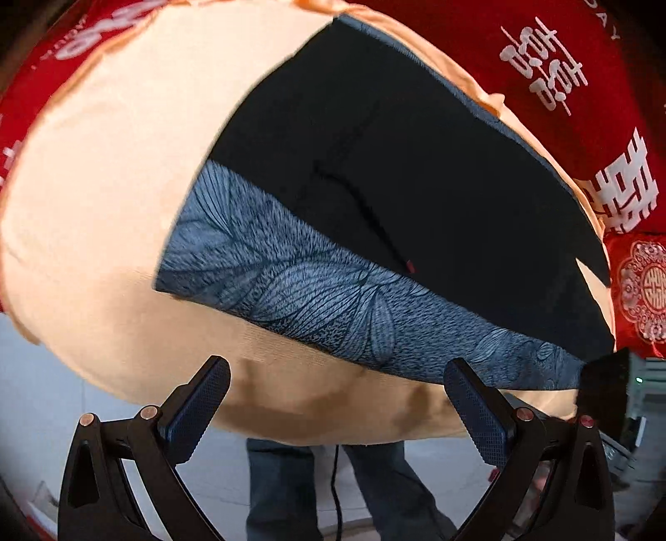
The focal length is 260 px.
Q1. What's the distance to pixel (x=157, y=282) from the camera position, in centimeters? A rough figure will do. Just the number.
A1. 10

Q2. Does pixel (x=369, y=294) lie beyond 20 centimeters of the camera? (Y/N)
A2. N.

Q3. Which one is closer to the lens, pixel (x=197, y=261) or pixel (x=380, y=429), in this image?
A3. pixel (x=197, y=261)

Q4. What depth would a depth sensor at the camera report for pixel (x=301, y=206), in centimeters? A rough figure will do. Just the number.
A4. 12

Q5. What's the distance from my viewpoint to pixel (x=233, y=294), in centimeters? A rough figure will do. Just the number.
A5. 11

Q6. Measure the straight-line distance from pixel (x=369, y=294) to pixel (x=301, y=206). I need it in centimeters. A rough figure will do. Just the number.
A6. 6

